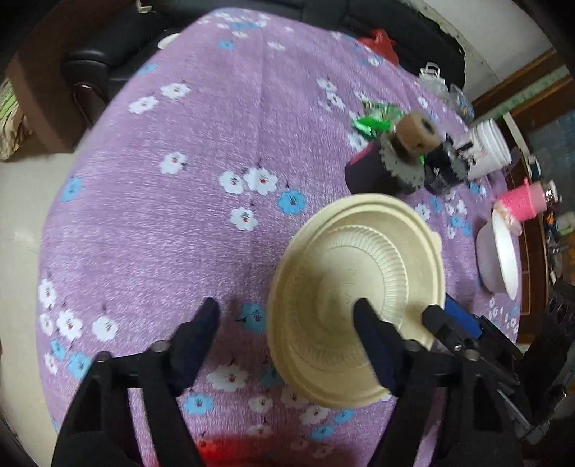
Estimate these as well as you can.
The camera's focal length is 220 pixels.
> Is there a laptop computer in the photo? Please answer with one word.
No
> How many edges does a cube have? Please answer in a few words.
Twelve edges
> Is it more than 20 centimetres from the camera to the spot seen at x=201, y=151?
no
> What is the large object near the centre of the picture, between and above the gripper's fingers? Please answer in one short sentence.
It is an empty cream-coloured bowl or dish with an oval rim.
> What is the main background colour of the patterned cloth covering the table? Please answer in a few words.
Purple
